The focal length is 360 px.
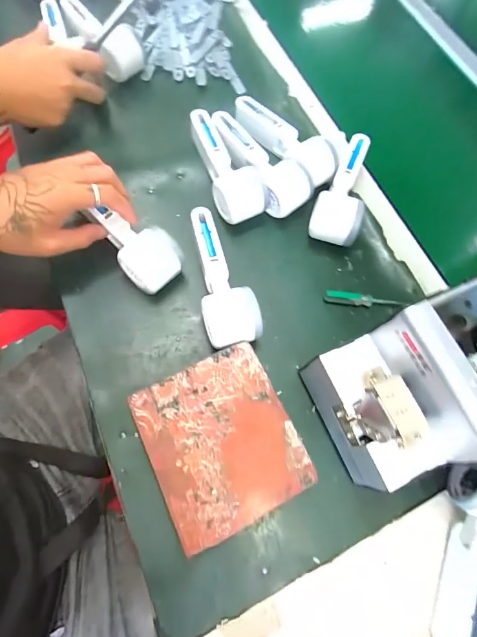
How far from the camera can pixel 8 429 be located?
0.480 metres

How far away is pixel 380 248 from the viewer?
1.514ft

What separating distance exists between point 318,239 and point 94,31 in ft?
1.516

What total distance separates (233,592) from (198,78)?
64.9 centimetres

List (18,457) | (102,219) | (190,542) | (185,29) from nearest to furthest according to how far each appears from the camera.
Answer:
(190,542), (102,219), (18,457), (185,29)

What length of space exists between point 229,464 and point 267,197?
306 millimetres

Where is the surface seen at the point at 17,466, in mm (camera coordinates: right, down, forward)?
(-263, 175, 443)

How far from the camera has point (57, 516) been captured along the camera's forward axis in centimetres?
43.8

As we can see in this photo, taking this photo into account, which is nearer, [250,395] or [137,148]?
[250,395]

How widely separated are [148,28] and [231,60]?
154mm

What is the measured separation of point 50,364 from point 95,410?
0.186 m

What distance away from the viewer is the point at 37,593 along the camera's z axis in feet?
1.194

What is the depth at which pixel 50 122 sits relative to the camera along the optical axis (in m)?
0.434

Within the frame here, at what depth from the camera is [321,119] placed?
1.850 ft

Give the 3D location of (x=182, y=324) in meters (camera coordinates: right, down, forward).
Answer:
(-0.063, 0.006, 0.413)

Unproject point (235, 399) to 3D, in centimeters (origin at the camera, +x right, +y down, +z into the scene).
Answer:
(-0.3, 7.7, 35.1)

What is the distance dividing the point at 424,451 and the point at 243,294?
216 mm

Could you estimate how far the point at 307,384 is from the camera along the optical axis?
392 millimetres

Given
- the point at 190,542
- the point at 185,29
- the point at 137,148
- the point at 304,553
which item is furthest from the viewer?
the point at 185,29

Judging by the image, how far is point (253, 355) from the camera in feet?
1.205

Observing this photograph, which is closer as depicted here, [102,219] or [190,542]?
[190,542]

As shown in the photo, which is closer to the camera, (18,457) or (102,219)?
(102,219)

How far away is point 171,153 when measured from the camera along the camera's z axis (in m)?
0.487
